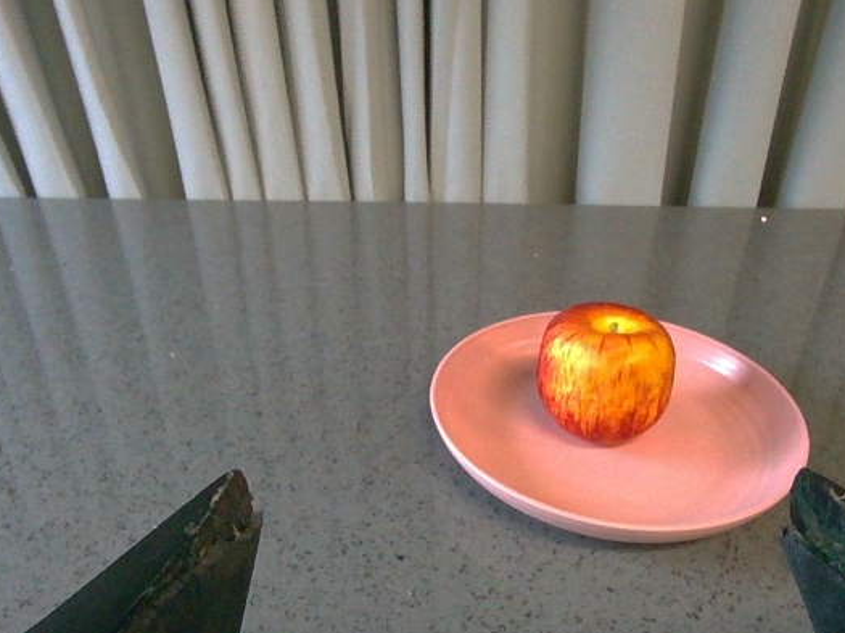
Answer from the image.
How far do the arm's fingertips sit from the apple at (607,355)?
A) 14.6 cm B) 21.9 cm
B) 21.9 cm
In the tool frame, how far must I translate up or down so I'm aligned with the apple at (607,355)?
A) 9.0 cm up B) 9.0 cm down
B) 9.0 cm down
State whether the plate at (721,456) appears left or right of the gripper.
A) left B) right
B) right
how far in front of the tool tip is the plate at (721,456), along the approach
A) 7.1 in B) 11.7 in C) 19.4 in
A) 7.1 in
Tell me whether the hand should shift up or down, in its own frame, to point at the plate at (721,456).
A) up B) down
B) down
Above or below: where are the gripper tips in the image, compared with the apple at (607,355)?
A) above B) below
B) below
